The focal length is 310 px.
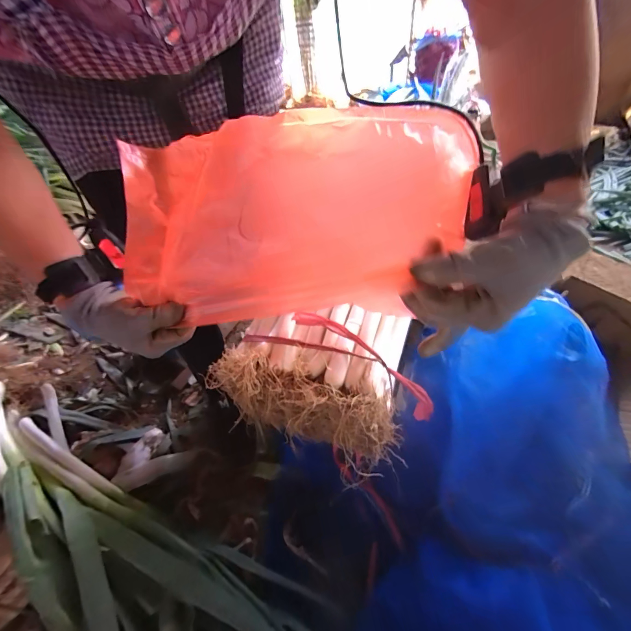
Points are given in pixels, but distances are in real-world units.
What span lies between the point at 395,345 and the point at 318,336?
151mm

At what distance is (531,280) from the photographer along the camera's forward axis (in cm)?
22.6

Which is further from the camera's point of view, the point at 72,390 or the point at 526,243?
the point at 72,390

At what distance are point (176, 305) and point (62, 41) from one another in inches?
8.55

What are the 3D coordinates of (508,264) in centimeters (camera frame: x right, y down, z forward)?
(14.6, -3.8, 23.1)

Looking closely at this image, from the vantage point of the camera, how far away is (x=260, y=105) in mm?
450

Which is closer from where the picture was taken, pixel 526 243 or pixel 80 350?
pixel 526 243

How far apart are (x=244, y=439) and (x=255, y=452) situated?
0.038m

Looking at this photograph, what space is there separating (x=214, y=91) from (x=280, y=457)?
649 mm

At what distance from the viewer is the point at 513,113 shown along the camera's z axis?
0.829 ft

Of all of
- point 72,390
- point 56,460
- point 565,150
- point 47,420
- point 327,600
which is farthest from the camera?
point 72,390

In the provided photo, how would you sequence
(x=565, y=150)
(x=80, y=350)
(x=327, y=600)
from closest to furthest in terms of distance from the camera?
(x=565, y=150) < (x=327, y=600) < (x=80, y=350)

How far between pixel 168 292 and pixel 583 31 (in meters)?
0.413

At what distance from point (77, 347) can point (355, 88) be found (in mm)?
2492

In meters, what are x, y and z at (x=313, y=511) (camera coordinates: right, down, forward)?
(-0.004, 0.375, 0.585)

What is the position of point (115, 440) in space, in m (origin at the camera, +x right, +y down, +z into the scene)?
(-0.432, 0.270, 0.662)

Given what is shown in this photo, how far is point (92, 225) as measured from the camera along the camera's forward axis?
368 millimetres

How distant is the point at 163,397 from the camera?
78.9cm

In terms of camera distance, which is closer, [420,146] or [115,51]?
[115,51]

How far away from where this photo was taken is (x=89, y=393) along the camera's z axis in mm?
824

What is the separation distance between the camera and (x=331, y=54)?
222.5 cm

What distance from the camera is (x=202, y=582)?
47.5 cm

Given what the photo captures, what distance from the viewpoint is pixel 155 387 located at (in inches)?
31.99
